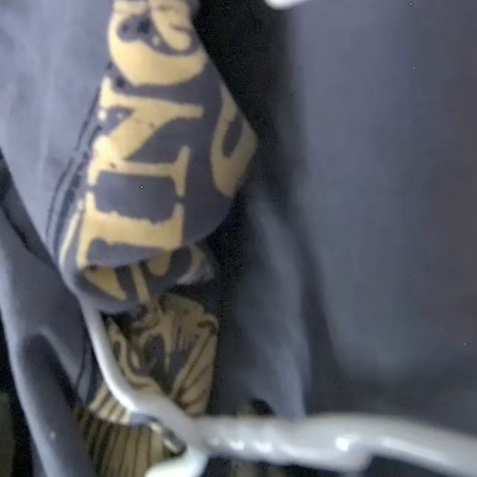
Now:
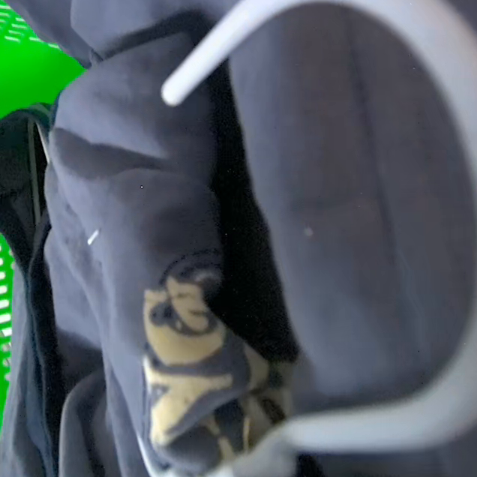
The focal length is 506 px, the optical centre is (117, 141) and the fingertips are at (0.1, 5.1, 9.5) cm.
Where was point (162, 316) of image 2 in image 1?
[135, 30]
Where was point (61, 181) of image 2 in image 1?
out of view
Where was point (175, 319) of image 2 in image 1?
[151, 34]
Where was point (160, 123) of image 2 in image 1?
out of view
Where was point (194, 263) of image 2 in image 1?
out of view
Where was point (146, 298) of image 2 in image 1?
[117, 9]
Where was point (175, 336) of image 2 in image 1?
[149, 53]
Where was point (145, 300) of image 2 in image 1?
[115, 11]
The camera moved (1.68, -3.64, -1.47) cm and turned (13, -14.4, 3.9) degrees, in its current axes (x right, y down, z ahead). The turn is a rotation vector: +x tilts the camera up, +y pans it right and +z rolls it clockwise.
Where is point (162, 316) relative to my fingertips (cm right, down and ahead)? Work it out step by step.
Match in image 1: (135, 30)
Lens distortion: small, but non-square pixels can throw off triangulation
Estimated depth ≈ 10.1 cm
Right of the camera ≈ 0.9 cm
Down from the camera ≈ 3.3 cm
From the fingertips = (right, down, depth) - fingertips = (0.9, 3.3, 10.1) - (0.1, 5.1, 9.5) = (0.8, -1.8, 0.6) cm
Between the fingers? maybe
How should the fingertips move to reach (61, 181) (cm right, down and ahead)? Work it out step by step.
Match in image 1: out of view, so can't triangulate
Estimated depth ≈ 13.8 cm
Right of the camera = (x - centre x) × depth / focal length = (61 - 117) × 13.8 / 506 = -1.5 cm
Down from the camera = (y - centre y) × depth / focal length = (181 - 141) × 13.8 / 506 = 1.1 cm
From the fingertips = (right, down, depth) - fingertips = (-1.5, 1.1, 13.8) - (0.1, 5.1, 9.5) = (-1.6, -4.0, 4.3) cm
Between the fingers? no
